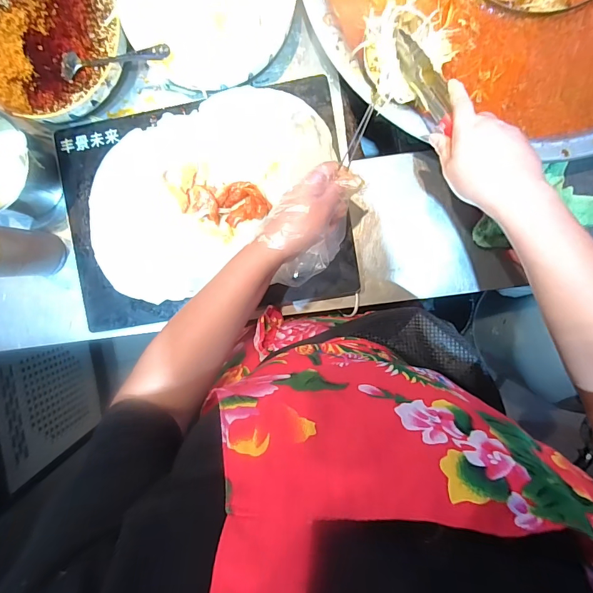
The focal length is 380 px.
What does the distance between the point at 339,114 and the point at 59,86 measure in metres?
0.390

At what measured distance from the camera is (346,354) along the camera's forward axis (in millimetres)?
361

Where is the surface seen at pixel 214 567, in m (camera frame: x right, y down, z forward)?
(-0.036, 0.116, 0.163)

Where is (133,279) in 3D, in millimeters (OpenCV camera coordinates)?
(-236, -25, 520)

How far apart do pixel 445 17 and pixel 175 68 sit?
0.355 meters

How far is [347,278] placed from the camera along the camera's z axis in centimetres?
52.2

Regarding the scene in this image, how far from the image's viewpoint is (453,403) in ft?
0.808

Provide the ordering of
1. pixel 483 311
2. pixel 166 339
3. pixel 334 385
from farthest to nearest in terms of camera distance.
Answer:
pixel 483 311, pixel 166 339, pixel 334 385

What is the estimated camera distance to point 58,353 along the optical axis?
1.020m

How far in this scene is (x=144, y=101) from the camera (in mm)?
528

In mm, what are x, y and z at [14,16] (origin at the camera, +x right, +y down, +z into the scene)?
(-390, -386, 471)

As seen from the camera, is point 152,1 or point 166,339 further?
point 152,1

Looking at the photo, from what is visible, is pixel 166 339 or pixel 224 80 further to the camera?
pixel 224 80

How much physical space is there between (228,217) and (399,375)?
33.1cm

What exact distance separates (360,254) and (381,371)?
282mm

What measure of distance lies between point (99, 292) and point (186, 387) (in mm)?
267

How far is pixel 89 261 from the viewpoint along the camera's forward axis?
20.45 inches

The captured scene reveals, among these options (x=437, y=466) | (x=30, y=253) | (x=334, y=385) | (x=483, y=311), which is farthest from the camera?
(x=483, y=311)

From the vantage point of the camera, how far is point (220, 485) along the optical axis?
19.8 centimetres

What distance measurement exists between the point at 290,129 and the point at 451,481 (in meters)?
0.454

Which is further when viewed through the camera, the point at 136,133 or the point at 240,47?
the point at 136,133

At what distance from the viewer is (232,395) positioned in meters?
0.253

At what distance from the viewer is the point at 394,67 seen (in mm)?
442
